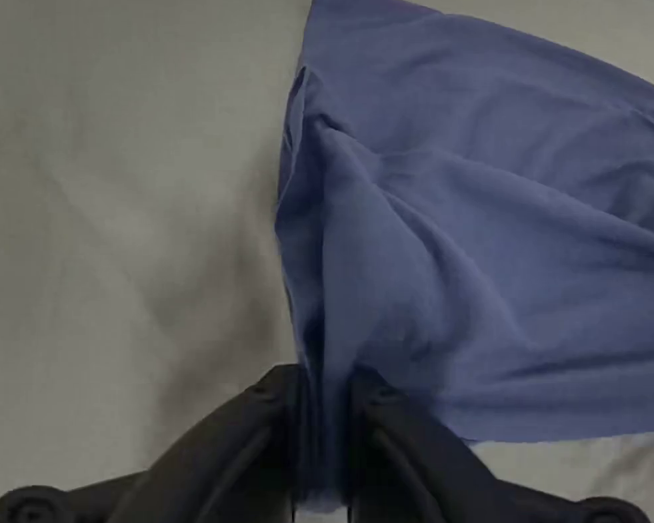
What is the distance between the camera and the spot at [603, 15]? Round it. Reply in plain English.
About 0.37m from the camera.
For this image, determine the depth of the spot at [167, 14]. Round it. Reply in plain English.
The spot at [167, 14] sits about 0.24m away.
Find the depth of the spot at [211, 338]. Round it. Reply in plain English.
Estimated at 0.16m.
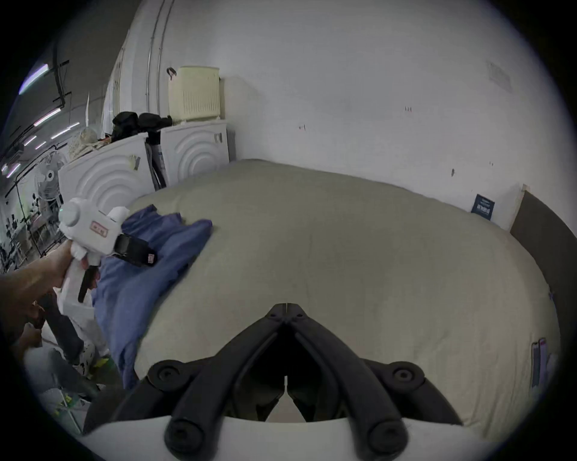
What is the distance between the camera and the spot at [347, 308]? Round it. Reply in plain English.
About 0.24m from the camera.
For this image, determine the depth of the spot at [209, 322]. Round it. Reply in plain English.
The spot at [209, 322] sits about 0.22m away.
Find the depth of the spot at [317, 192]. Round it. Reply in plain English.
Estimated at 0.65m.
